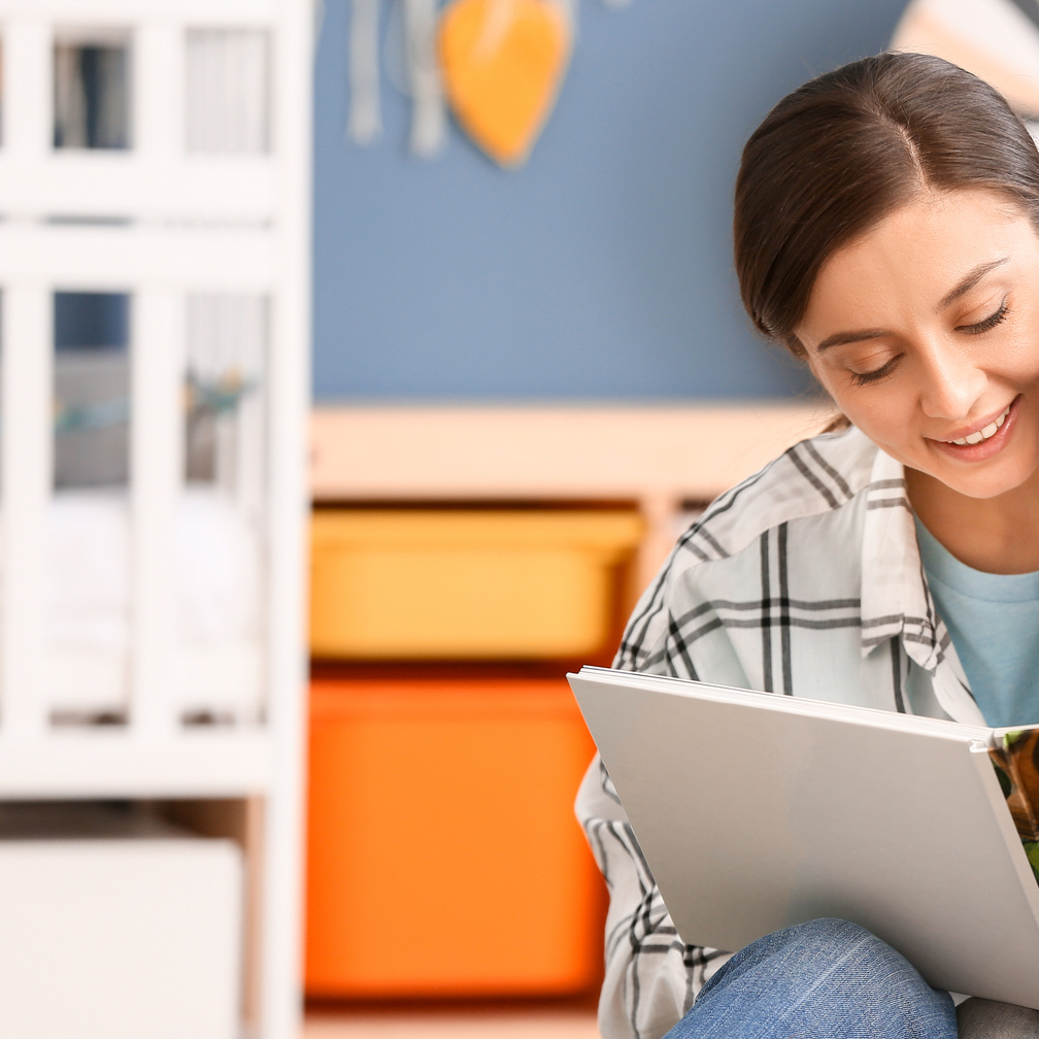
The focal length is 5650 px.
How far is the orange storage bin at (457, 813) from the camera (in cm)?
342.1
